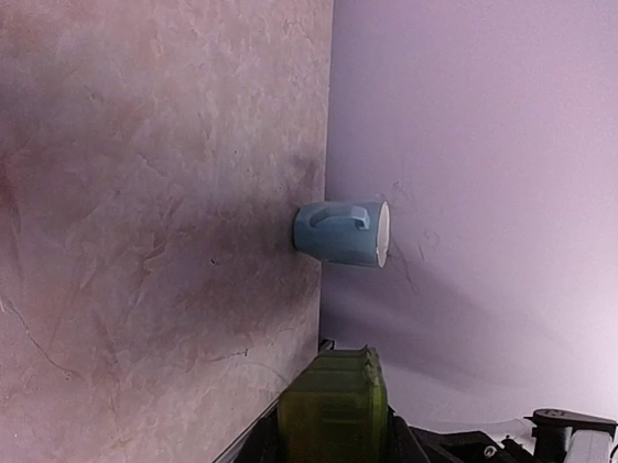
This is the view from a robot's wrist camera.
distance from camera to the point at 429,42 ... 0.605 m
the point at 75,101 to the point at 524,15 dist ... 0.696 m
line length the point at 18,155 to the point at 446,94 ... 0.617 m
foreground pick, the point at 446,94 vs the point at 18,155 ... the point at 18,155
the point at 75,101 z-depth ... 0.181 m
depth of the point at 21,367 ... 0.154 m
